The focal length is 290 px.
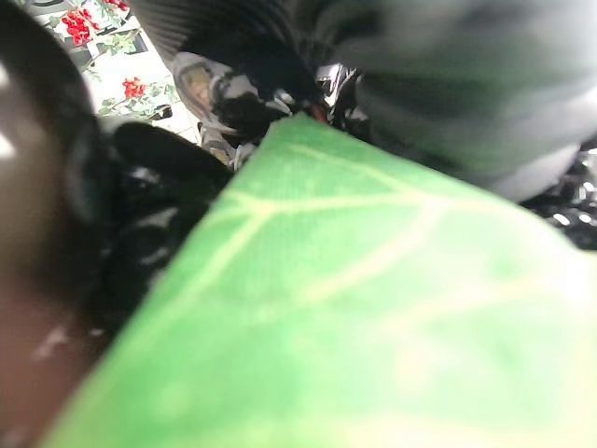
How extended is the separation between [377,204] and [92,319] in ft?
0.279

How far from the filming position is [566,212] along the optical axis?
85 millimetres

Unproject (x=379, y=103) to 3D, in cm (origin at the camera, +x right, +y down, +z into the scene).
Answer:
(2.0, -3.6, 7.7)

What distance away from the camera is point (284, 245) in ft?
0.244

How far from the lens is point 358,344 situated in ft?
0.189

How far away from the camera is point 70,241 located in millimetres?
81

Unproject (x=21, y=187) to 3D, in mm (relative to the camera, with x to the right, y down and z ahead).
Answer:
(-71, -13, 73)

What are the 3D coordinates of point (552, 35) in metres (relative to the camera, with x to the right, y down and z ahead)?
(0.046, -0.038, 0.053)

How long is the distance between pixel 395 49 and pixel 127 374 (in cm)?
9.1

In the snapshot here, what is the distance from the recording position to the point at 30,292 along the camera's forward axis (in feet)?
0.240

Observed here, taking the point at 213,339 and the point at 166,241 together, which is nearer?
the point at 213,339

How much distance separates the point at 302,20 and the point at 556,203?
0.086 m

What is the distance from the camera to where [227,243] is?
78 millimetres

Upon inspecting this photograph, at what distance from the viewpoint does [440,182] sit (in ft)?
0.274

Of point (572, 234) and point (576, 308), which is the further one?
point (572, 234)

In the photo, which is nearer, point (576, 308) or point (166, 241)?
point (576, 308)

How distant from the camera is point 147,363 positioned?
63 mm

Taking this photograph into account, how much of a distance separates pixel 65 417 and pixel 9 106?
0.077m

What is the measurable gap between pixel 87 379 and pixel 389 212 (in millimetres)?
88

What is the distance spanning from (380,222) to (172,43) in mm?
137

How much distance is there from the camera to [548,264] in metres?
0.068
